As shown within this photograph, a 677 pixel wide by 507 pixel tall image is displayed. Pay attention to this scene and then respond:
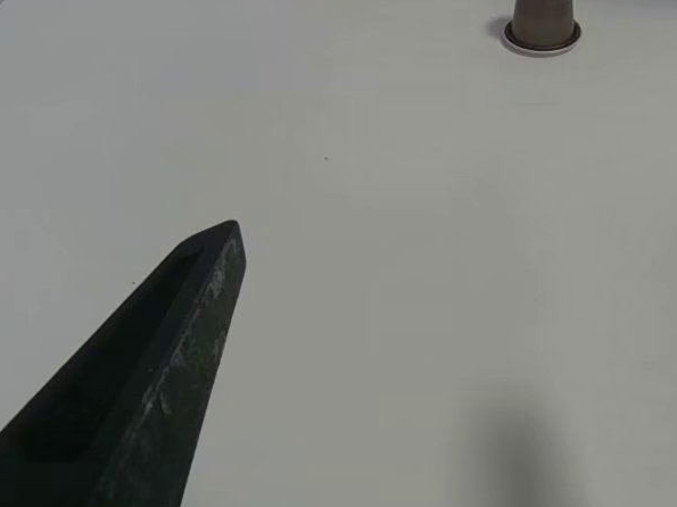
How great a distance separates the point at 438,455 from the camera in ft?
0.646

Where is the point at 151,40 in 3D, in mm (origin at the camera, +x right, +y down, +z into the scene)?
(-88, -103, 369)

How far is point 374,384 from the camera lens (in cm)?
21.5

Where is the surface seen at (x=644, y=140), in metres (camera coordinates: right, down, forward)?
(0.120, -0.044, 0.273)

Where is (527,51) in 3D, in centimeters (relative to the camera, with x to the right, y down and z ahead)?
(8.6, -9.2, 32.5)

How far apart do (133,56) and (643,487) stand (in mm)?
293

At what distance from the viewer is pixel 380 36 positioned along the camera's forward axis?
0.348 meters

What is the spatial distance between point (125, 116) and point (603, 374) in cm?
22.5

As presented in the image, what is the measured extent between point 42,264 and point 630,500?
206mm

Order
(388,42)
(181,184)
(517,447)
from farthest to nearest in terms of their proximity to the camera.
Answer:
(388,42) > (181,184) > (517,447)

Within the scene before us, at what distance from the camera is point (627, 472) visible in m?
0.184

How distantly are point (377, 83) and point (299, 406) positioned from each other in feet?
0.530

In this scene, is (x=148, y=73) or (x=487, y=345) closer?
(x=487, y=345)

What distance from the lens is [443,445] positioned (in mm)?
198

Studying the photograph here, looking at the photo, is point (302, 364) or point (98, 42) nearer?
point (302, 364)

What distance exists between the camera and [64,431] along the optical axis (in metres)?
0.082

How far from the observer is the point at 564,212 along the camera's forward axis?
25.2 centimetres

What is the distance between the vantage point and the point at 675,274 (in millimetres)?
226

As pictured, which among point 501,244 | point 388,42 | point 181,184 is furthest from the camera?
point 388,42

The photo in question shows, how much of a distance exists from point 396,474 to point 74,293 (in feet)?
0.420

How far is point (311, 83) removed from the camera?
0.327 m

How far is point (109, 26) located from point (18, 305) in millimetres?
181

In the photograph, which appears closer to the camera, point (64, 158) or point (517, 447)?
point (517, 447)
